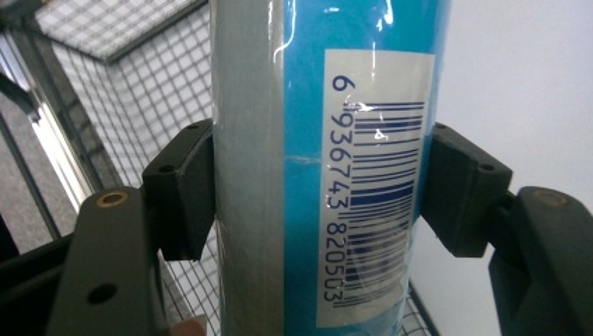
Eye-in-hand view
Say the depth of the barcode label near column 375, row 182.
a) 7.5 centimeters
b) 4.9 centimeters
a) 7.5 centimeters
Who is nearer to the camera, pixel column 237, row 275 or pixel column 136, row 235?
a) pixel column 136, row 235
b) pixel column 237, row 275
a) pixel column 136, row 235
How far away from the viewer does pixel column 571, row 206 sit?
a) 12.5 centimeters
b) 6.9 centimeters
b) 6.9 centimeters
What's the length of the vector from pixel column 237, row 275 to the barcode label near column 375, row 182?
a) 8.8 centimeters
b) 32.3 centimeters
c) 16.9 centimeters
d) 4.6 centimeters
d) 4.6 centimeters
Pixel column 207, row 137: more than 18 centimeters from the lens or not?
a) No
b) Yes
a) No
i need the depth for pixel column 546, row 312
a) 9.3 centimeters
b) 5.5 centimeters
b) 5.5 centimeters
Please determine how far apart pixel column 246, row 189 and pixel column 207, row 137 are.
a) 1.5 centimeters
b) 2.5 centimeters
b) 2.5 centimeters
